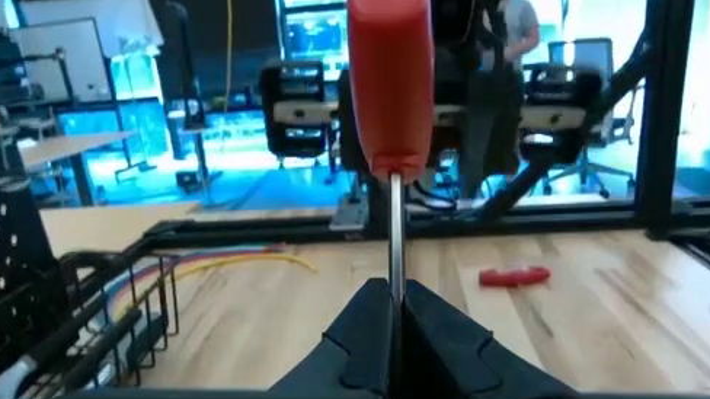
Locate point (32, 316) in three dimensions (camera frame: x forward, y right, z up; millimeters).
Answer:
(373, -263, -95)

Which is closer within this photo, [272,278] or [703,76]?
[272,278]

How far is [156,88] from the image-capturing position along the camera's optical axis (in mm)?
3876

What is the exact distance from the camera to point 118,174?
3.788m

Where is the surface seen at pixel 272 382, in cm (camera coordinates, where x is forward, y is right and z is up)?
(38.7, -6.9, -15.3)

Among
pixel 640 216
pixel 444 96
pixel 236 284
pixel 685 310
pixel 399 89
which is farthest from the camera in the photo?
pixel 640 216

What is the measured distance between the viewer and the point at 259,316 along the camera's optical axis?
1.616 feet

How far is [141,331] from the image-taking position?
40.7 centimetres

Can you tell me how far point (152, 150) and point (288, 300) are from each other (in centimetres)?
381.8

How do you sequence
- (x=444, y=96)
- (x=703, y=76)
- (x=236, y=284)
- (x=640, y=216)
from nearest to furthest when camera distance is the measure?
(x=444, y=96) < (x=236, y=284) < (x=640, y=216) < (x=703, y=76)

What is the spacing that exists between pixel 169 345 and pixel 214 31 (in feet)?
12.755

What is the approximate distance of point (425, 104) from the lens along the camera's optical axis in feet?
0.322

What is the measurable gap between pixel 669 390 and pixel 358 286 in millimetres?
308

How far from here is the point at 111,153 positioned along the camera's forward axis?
154.16 inches

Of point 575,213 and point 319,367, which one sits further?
point 575,213

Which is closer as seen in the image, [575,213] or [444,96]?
[444,96]

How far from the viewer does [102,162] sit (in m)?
3.923

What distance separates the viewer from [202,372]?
1.331 ft

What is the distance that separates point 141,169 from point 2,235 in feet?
12.677

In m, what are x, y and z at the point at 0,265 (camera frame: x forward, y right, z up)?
(0.350, -0.271, -0.050)

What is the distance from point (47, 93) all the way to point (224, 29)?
152.3cm

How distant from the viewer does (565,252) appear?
58.7 centimetres

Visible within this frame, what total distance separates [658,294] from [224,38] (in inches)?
155.71
